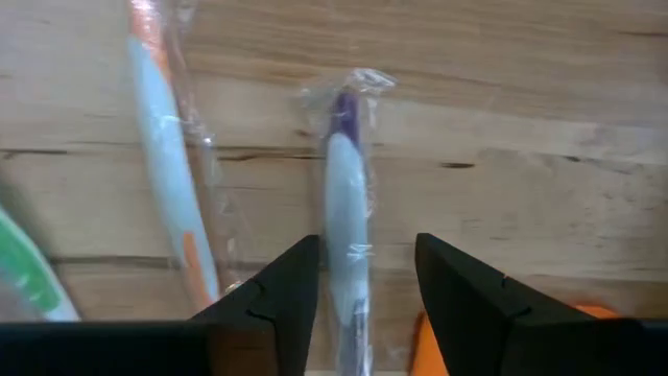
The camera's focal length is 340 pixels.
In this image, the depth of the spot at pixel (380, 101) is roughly 9.3 centimeters.
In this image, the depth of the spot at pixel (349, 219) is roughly 10.1 centimeters.
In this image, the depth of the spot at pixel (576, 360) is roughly 4.4 centimeters.
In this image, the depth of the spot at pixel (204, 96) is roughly 9.0 centimeters.
